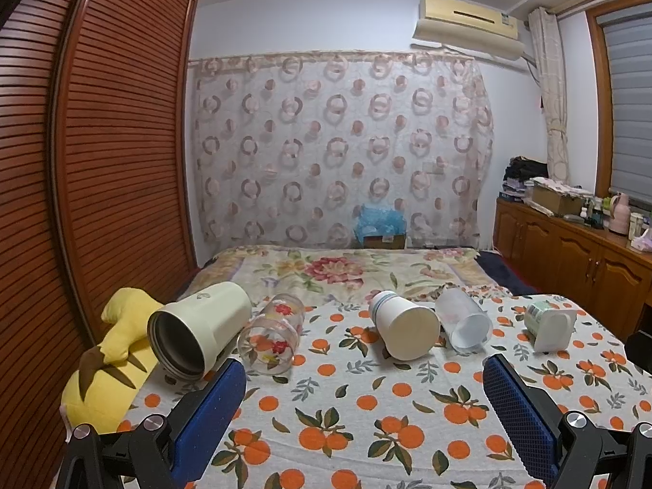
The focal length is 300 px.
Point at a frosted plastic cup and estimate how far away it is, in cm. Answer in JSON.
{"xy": [464, 322], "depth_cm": 34.6}
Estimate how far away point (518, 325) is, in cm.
41.3
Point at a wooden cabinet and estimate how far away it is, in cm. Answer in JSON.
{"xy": [582, 257], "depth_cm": 132.6}
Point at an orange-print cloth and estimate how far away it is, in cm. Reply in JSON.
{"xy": [366, 430], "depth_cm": 24.9}
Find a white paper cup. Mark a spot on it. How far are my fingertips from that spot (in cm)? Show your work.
Where the fingertips would meet: pixel (365, 352), depth ≈ 13.1 cm
White paper cup: pixel (404, 327), depth ≈ 32.9 cm
Ahead = object depth - fingertip depth = 32.9 - 13.1 = 19.8 cm
Right of the fingertips ≈ 4.5 cm
Down from the fingertips ≈ 2.3 cm
Distance = √(ahead² + right² + down²) = √(19.8² + 4.5² + 2.3²) = 20.4 cm
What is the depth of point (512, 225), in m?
2.087
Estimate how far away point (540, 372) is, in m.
0.309
